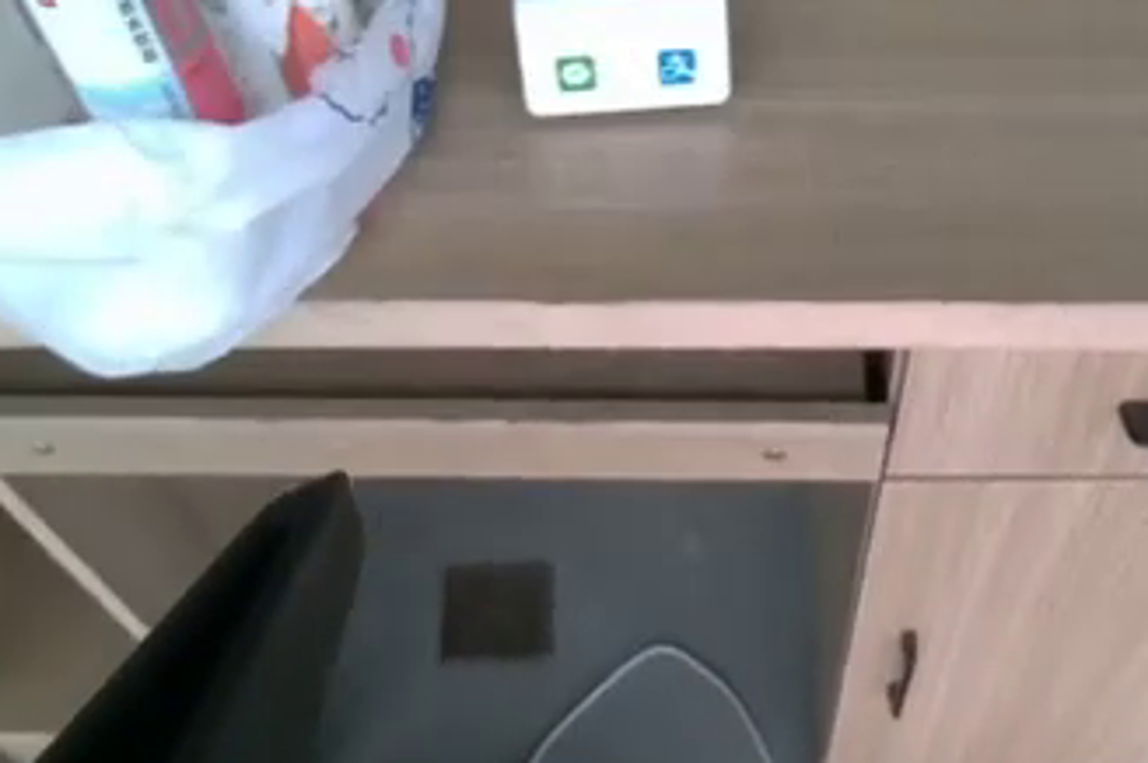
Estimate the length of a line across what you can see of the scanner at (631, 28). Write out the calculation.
Physical size ≈ 9.4 cm
Endpoints: (516, 28), (729, 28)
Apparent size = 729 - 516 = 213 px
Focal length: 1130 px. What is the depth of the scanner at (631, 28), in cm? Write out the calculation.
Distance = focal length · physical size / apparent size = 1130 · 9.4 / 213 = 49.9 cm
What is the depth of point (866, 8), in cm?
56.6
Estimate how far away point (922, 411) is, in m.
0.544
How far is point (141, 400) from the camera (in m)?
0.568
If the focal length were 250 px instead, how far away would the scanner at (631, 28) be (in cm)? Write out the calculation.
Distance = focal length · physical size / apparent size = 250 · 9.4 / 213 = 11.0 cm
